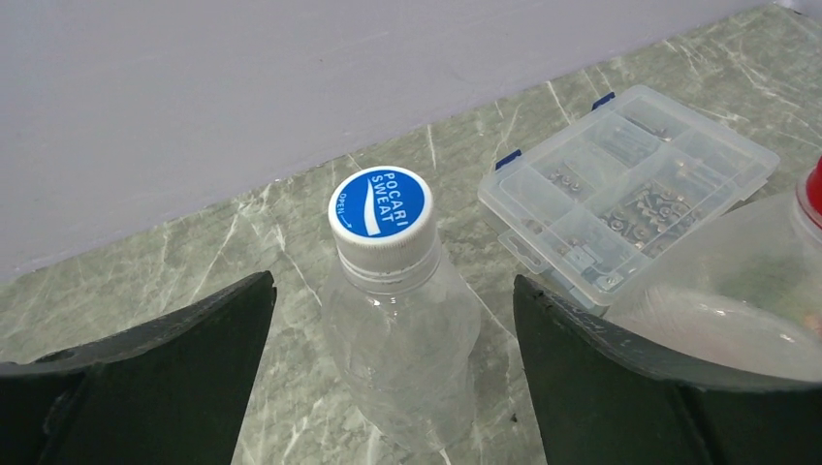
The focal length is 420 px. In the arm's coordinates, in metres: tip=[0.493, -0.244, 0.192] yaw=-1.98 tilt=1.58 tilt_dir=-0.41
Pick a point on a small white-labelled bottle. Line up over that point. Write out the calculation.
Small white-labelled bottle: pixel (400, 304)
Where the gripper would land: (392, 284)
Gap right in the image ≈ 0.004 m
Gap up in the image ≈ -0.015 m
Image right, in the arm's axes = (cos(yaw), sin(yaw)) = (cos(-1.98), sin(-1.98)) = (-0.398, -0.917)
Image up, in the arm's axes = (-sin(yaw), cos(yaw)) = (0.917, -0.398)
Move = gap right · image right + gap up · image up = 0.004 · (-0.398, -0.917) + (-0.015) · (0.917, -0.398) = (-0.015, 0.002) m
New position = tip + move = (0.493, -0.244) + (-0.015, 0.002) = (0.478, -0.242) m
Length of the move = √((-0.015)² + 0.002²) = 0.015 m
Lined up to begin with (within 0.02 m)? 0.015 < 0.02, so yes
